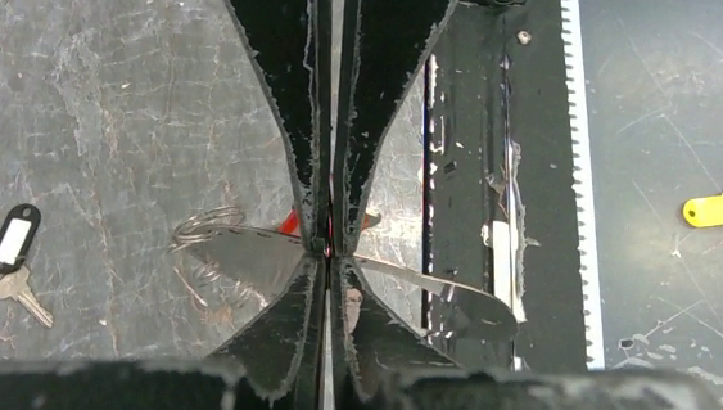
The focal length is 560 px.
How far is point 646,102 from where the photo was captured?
1.508 ft

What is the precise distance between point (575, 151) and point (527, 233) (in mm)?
81

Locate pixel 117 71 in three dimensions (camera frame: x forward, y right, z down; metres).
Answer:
(0.398, -0.180, -0.099)

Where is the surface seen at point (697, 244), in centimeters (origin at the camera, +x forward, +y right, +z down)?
(43.5, 25.6, 3.0)

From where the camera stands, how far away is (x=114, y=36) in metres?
0.404

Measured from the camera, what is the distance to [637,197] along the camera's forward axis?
17.19 inches

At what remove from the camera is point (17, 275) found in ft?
1.155

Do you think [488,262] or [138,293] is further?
[488,262]

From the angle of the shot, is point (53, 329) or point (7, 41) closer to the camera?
point (53, 329)

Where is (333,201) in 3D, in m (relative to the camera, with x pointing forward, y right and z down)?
(0.124, -0.006, -0.001)

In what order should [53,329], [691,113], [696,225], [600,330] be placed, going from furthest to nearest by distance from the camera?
[691,113]
[696,225]
[600,330]
[53,329]

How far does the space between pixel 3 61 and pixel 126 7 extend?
3.80 inches

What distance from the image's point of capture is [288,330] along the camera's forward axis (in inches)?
3.60

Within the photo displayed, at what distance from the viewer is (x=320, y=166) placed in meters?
0.113

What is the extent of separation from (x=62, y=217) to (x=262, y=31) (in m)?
0.339

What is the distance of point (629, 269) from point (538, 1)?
8.99 inches

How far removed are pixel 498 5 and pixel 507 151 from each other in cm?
12.7

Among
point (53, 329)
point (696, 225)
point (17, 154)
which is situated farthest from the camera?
point (696, 225)

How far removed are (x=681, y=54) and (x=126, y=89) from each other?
452 millimetres

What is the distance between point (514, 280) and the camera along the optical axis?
0.404m

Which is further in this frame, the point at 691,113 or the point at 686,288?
the point at 691,113

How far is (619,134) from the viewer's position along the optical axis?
17.65 inches

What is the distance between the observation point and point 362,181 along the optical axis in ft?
0.378
